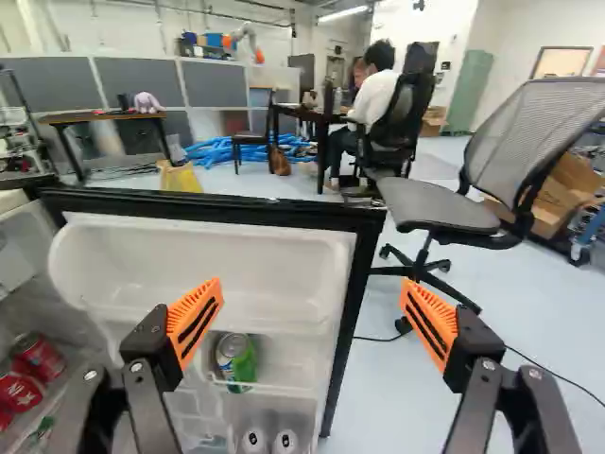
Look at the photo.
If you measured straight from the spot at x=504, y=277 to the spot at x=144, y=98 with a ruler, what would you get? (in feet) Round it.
12 ft
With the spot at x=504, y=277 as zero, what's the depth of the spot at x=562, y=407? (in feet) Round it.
-4 ft
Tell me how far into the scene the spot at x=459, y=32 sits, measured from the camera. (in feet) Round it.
16 ft
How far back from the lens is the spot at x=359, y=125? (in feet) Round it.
6 ft
